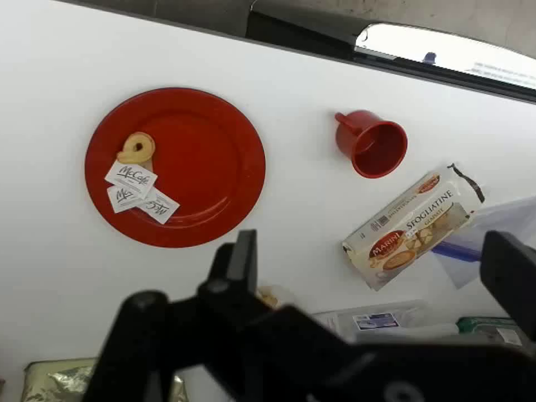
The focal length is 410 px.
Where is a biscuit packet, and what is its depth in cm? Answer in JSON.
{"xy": [412, 226], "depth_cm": 75.0}
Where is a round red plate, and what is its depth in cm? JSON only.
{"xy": [200, 150], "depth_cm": 61.2}
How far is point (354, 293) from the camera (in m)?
0.847
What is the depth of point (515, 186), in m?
0.827
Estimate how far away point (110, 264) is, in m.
0.665
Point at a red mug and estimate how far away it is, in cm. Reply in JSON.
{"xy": [373, 142], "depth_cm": 68.8}
